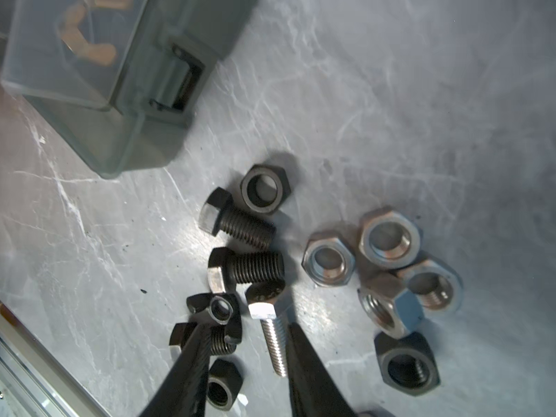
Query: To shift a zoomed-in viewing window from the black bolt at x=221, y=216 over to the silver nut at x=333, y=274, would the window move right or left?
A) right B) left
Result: A)
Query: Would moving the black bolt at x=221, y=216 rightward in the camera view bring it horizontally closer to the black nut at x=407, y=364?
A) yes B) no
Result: A)
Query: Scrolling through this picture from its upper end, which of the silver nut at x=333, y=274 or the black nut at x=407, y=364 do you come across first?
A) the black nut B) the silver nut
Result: B)
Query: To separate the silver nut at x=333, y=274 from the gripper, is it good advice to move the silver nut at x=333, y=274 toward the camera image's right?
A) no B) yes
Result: B)
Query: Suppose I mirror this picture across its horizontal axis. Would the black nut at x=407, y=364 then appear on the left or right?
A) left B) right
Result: B)
